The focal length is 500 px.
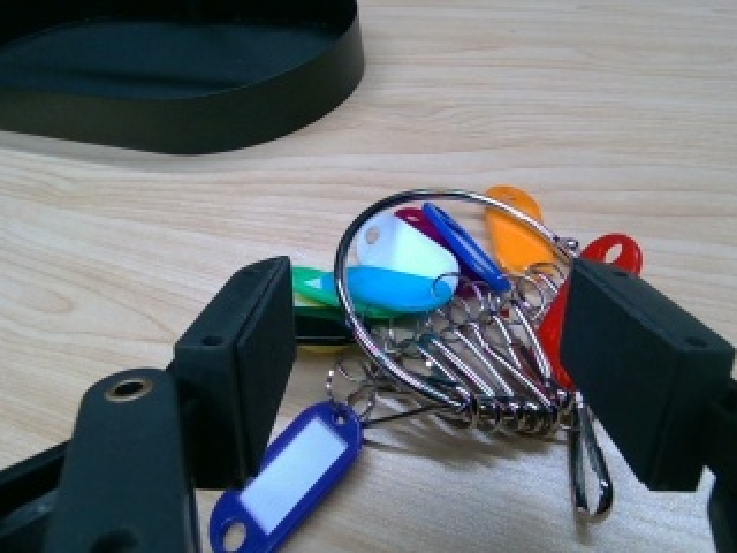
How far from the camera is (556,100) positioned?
24.2 cm

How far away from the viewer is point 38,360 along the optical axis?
17.5 cm

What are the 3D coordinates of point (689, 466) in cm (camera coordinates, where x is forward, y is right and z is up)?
(7.1, 4.7, -2.8)

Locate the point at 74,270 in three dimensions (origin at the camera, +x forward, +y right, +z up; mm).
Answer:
(204, -117, 2)

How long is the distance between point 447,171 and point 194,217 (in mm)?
110

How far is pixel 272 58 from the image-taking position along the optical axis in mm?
309

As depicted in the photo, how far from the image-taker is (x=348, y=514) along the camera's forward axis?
127 millimetres

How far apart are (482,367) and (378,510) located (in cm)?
4.7

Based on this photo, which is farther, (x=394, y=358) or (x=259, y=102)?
(x=259, y=102)

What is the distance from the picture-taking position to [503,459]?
0.131m

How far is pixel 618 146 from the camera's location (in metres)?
0.212

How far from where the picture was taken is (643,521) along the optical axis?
11.6cm

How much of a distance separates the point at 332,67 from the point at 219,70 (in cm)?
9.8

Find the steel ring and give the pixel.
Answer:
[355, 323]

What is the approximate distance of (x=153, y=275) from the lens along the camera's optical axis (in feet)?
0.642

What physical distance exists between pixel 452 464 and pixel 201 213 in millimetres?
148

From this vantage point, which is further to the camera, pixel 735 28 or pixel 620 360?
pixel 735 28

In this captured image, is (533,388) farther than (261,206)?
No
